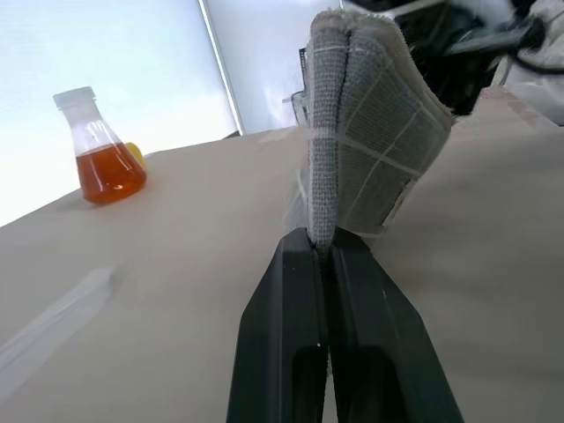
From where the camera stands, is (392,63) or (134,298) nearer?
(392,63)

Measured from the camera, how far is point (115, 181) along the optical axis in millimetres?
524

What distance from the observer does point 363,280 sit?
0.226 ft

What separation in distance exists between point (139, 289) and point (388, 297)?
0.237 m

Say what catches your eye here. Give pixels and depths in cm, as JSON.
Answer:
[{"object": "grey fabric", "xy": [370, 123], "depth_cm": 9.7}]

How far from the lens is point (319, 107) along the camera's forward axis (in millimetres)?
79

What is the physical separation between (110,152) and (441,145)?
499 mm

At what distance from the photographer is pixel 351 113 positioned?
8.9cm

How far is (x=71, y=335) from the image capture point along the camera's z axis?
23.2 cm

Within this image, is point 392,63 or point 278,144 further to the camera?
point 278,144

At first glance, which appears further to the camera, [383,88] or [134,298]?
[134,298]

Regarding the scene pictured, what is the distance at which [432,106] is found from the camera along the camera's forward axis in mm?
115

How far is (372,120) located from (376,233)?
0.062 m

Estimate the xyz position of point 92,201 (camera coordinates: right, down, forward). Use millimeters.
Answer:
(-295, -18, 537)

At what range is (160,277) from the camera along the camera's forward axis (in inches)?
10.58

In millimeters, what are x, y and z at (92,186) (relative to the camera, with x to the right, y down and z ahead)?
(-285, -40, 521)

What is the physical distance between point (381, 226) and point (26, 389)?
21.4 cm

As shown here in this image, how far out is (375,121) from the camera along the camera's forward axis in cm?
9.8
